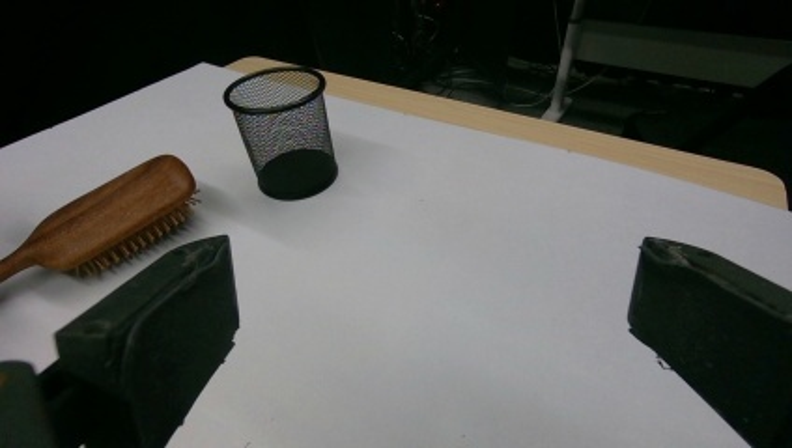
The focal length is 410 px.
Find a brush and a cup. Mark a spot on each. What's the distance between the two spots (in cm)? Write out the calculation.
Brush: at (113, 215), depth ≈ 33.2 cm
Cup: at (281, 131), depth ≈ 34.4 cm
Gap across the image ≈ 15.3 cm
Depth gap = 34.4 - 33.2 = 1.2 cm
Distance = √(gap across the image² + depth gap²) = √(15.3² + 1.2²) = 15.3 cm
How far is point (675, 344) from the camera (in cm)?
7.8
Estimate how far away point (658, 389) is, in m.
0.242
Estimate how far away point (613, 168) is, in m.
0.399
